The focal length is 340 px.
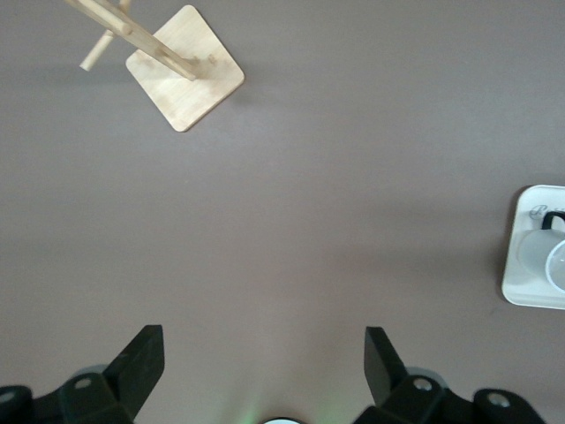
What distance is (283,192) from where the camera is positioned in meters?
0.637

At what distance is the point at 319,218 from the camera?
63.9 cm

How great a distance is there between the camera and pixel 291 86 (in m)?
0.606

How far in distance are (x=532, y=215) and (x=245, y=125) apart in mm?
538

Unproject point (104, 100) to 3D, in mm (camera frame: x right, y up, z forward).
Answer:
(-340, 217, 638)

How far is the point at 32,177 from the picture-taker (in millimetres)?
674

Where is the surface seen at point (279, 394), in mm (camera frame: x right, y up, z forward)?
(-12, -370, 704)

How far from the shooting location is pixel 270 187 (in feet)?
2.092

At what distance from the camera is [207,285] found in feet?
2.228

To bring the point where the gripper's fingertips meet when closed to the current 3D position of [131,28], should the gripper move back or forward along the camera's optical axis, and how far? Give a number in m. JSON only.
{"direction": "forward", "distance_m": 0.139}

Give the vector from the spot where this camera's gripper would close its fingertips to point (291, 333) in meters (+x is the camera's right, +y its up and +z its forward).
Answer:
(0.023, -0.172, 0.516)

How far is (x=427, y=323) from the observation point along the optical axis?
65.4 centimetres

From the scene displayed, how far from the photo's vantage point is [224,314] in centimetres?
68.5

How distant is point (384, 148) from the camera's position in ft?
2.001

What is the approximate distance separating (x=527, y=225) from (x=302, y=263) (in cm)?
40.9

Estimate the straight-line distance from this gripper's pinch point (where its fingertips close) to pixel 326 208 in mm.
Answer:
485

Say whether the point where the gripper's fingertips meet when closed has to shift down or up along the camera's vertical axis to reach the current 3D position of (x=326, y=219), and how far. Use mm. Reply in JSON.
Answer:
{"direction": "up", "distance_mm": 55}

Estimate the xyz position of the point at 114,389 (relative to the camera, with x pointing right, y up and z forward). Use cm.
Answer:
(-5.6, -5.7, 11.2)

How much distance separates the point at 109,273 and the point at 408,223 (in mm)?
597

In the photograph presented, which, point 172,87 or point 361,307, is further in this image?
point 361,307

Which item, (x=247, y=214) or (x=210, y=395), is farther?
(x=210, y=395)

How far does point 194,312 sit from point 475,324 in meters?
0.547

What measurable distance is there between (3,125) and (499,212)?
0.951 meters

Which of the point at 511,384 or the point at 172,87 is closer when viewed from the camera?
the point at 172,87

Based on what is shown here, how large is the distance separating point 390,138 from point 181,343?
0.576m
